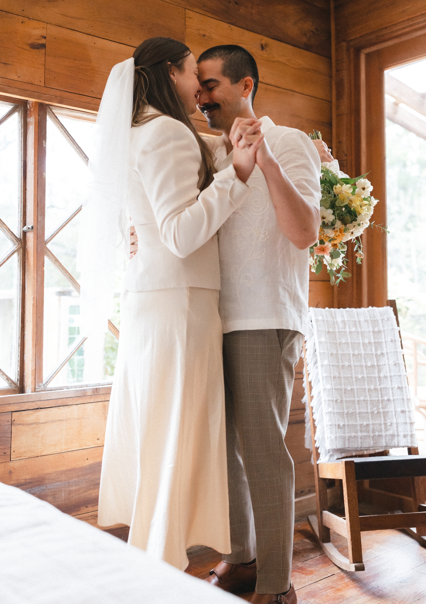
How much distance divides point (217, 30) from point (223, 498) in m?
1.85

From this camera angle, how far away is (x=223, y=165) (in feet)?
5.20

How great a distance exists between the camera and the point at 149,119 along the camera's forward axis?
1319 mm

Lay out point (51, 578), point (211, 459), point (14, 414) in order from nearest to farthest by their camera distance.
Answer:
point (51, 578) → point (211, 459) → point (14, 414)

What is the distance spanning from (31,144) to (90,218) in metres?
0.64

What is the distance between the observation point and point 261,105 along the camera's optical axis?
2.38m

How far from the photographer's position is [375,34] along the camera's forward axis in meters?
2.52

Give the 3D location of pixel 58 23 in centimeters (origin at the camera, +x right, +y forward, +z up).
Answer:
(-52, 180, 93)

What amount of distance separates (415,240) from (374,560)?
54.6 inches

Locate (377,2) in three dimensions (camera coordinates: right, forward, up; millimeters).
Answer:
(765, 2508, 1397)

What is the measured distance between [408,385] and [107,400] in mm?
1287

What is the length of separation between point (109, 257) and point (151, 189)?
0.20 meters

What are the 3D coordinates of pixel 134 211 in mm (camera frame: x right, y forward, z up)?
(-206, 1408, 236)

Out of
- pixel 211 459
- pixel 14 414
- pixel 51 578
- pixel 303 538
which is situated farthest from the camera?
pixel 303 538

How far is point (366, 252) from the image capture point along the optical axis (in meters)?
2.63

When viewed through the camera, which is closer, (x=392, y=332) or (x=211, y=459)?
(x=211, y=459)

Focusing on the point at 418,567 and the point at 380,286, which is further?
the point at 380,286

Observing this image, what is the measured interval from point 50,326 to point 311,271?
125cm

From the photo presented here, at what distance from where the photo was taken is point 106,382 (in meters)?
1.99

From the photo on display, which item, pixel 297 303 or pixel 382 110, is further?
pixel 382 110

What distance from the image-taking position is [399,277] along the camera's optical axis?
2.55 m

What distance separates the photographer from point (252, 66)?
167cm

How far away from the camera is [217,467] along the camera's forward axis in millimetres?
1340
